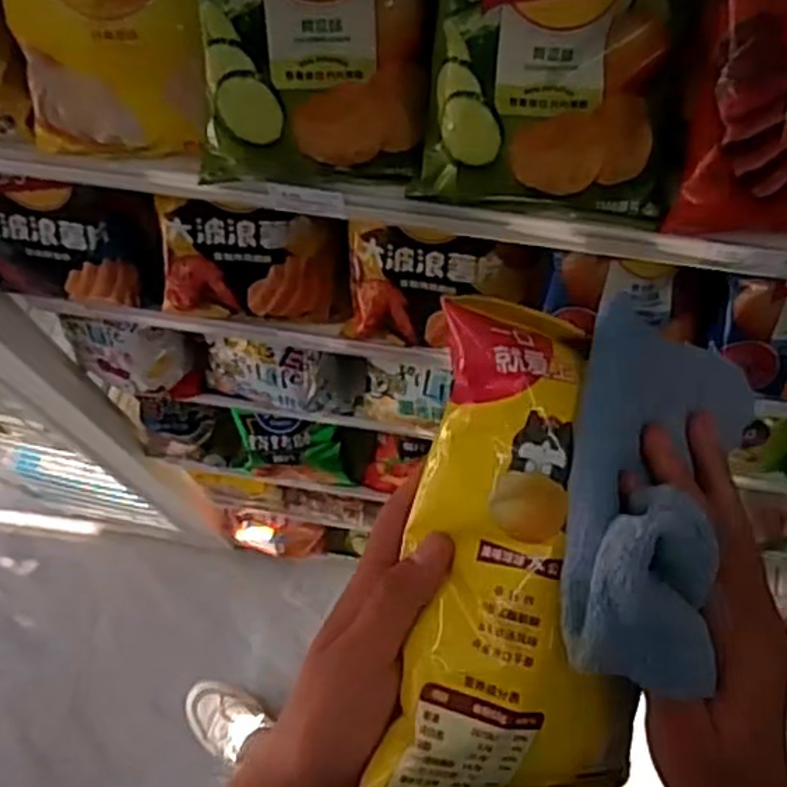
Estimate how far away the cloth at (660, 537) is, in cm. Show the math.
Endpoints: (624, 296), (574, 667)
Real size ≈ 15.4 cm
Size in the image = sqrt((624 - 574)^2 + (667 - 296)^2) = 374 px
Focal length ≈ 830 px
Depth = focal length * real size / size in the image = 830 * 15.4 / 374 = 34.2 cm
